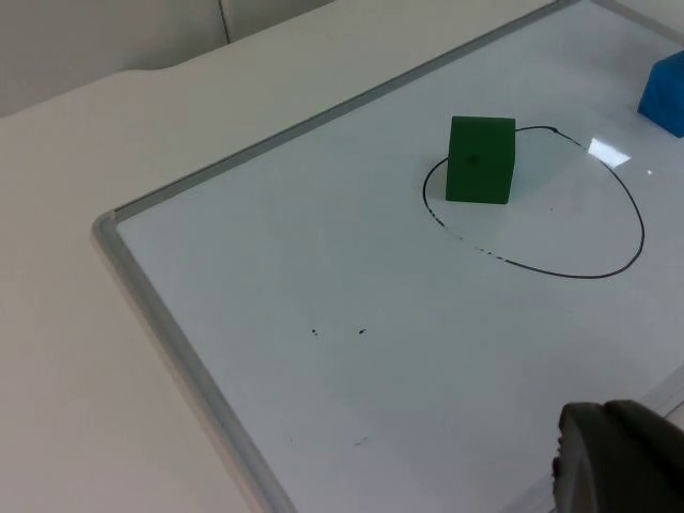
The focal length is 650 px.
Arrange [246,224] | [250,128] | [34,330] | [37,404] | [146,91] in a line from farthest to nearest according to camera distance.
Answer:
[146,91]
[250,128]
[246,224]
[34,330]
[37,404]

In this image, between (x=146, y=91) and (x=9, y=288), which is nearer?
(x=9, y=288)

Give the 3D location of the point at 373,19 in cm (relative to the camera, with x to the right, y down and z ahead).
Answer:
(3.0, -27.7, 73.6)

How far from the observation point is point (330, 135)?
60.7cm

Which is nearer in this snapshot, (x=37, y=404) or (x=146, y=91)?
(x=37, y=404)

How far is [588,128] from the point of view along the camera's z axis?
58.8cm

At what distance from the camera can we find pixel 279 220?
538mm

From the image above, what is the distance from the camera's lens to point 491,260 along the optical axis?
496mm

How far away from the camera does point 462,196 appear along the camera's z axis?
534 millimetres

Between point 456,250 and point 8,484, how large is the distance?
1.120 ft

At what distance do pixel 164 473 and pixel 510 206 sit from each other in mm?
326

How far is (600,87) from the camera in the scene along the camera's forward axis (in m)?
0.627

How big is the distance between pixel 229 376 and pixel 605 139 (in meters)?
0.381

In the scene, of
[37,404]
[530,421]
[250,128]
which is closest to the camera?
[530,421]

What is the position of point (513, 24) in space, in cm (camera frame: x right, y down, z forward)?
(18.0, -26.2, 71.0)

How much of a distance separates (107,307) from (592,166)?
0.407m

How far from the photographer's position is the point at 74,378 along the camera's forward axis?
452 millimetres

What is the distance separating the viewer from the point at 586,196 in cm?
53.3

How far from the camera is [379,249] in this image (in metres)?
0.510

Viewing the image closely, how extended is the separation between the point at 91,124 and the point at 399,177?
0.309 m

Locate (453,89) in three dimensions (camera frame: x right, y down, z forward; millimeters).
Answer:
(104, -174, 640)

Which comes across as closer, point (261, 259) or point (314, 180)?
point (261, 259)

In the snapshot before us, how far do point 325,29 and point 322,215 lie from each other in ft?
0.959
